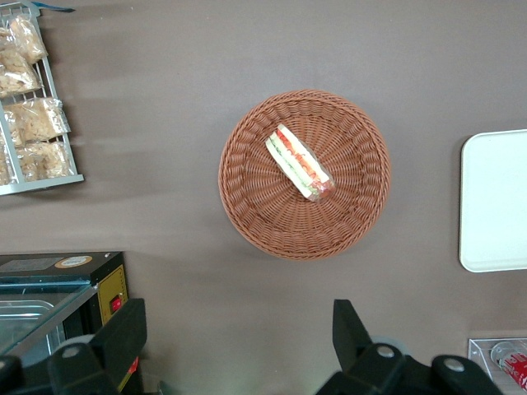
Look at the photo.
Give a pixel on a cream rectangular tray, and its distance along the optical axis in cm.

(494,202), 59.7 cm

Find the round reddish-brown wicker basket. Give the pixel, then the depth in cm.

(239,169), 58.5 cm

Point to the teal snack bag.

Not visible.

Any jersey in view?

No.

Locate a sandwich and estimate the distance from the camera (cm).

(298,162), 50.3 cm

